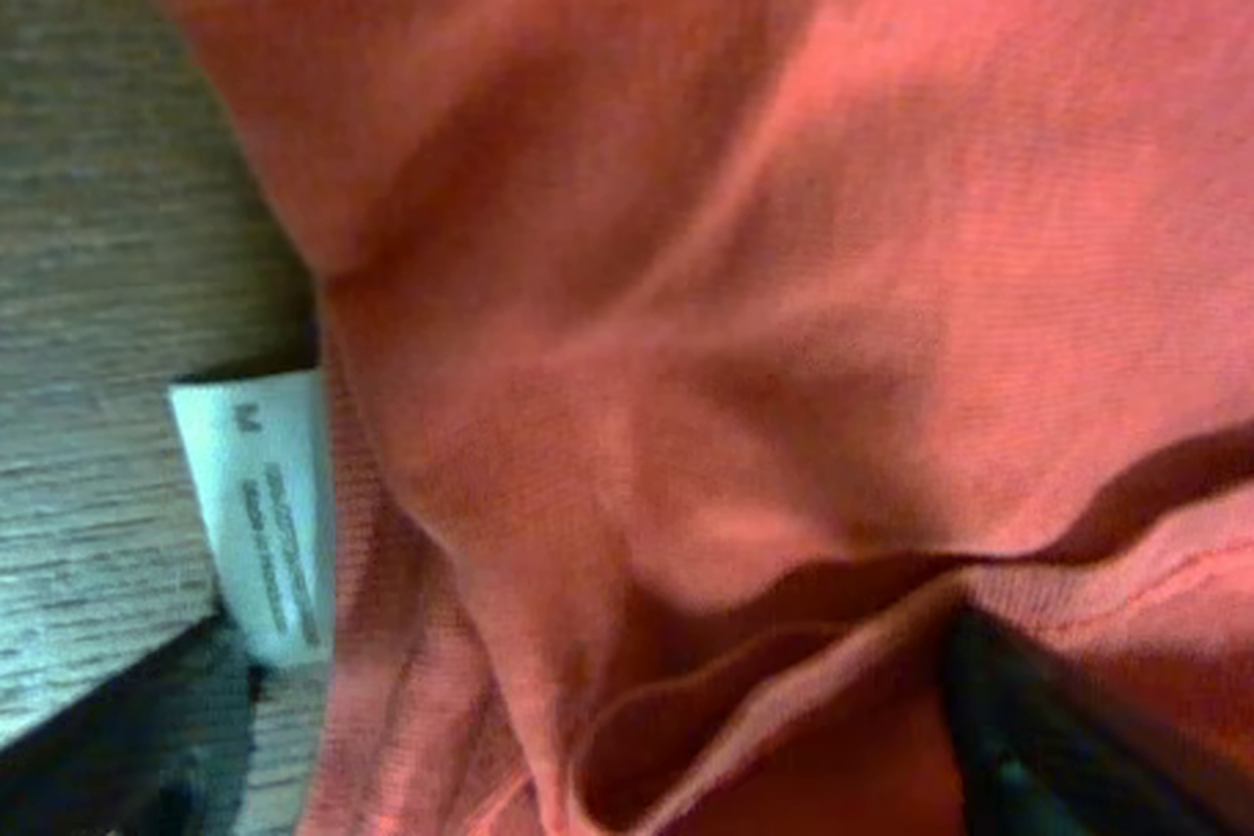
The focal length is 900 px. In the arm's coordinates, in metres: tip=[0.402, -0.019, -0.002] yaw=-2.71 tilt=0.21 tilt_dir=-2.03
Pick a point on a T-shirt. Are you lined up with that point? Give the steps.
T-shirt: at (870, 188)
Where the gripper would land: (593, 658)
Offset right in the picture: about 0.021 m
Offset up in the picture: about 0.052 m
Picture right, in the arm's axes = (cos(yaw), sin(yaw)) = (cos(-2.71), sin(-2.71)) = (-0.908, -0.418)
Picture up, in the arm's axes = (-sin(yaw), cos(yaw)) = (0.418, -0.908)
Move = offset right * picture right + offset up * picture up = 0.021 * (-0.908, -0.418) + 0.052 * (0.418, -0.908) = (0.003, -0.056) m
Goal = tip + move = (0.402, -0.019) + (0.003, -0.056) = (0.405, -0.075) m
Distance to move = sqrt(0.003^2 + (-0.056)^2) = 0.056 m
Lined up (within 0.02 m)? 0.056 >= 0.02, so no
